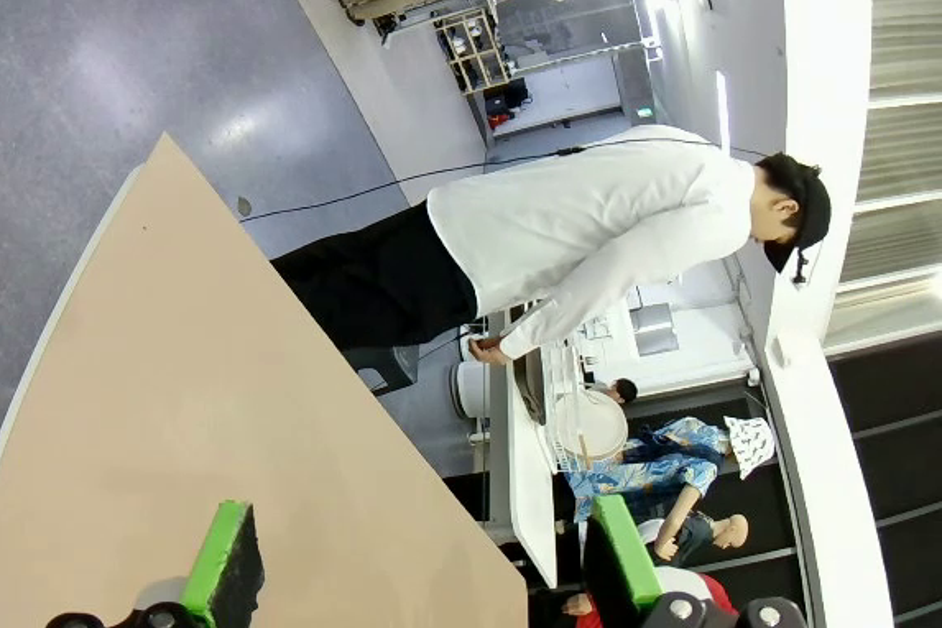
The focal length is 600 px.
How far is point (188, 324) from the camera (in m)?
0.387
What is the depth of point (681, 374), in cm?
523.9
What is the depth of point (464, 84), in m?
5.735
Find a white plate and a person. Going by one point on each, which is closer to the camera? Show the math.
White plate: pixel (594, 426), depth ≈ 198.8 cm
Person: pixel (581, 240), depth ≈ 113.4 cm
Depths: 113.4 < 198.8
Answer: person
